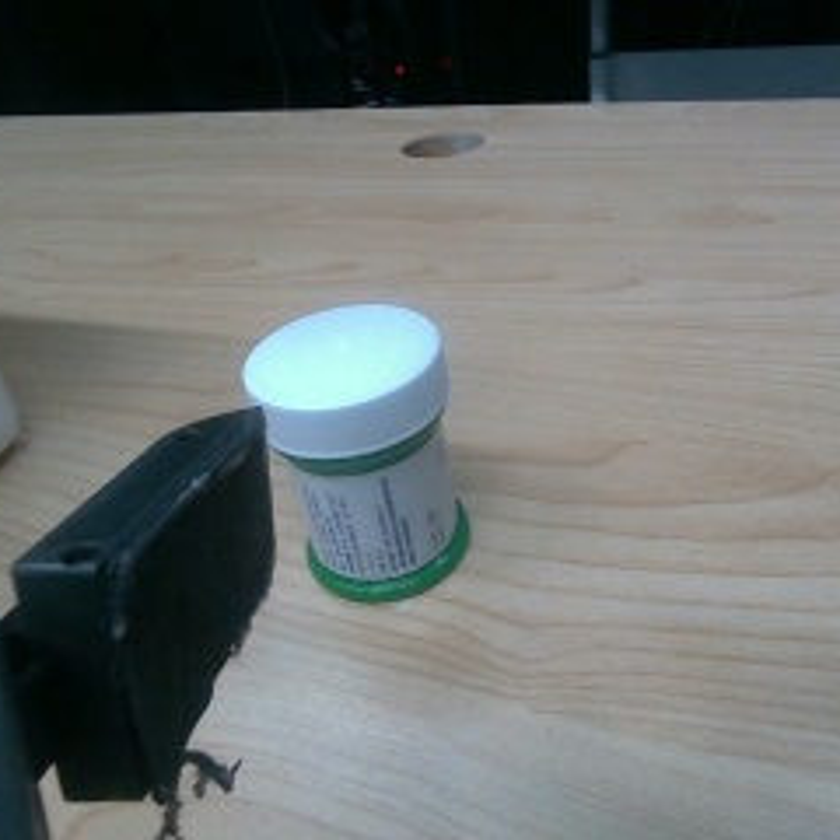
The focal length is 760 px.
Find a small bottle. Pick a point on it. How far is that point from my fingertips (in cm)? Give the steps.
Where the fingertips would meet: at (552, 463), depth ≈ 11.2 cm
Small bottle: at (348, 372), depth ≈ 14.9 cm
Forward = object depth - fingertip depth = 14.9 - 11.2 = 3.7 cm
Right of the fingertips ≈ -3.7 cm
Down from the fingertips ≈ -1.6 cm
Straight-line distance = √(forward² + right² + down²) = √(3.7² + (-3.7)² + (-1.6)²) = 5.5 cm
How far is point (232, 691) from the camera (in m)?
0.16
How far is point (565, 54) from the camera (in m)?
1.70
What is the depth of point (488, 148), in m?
0.43
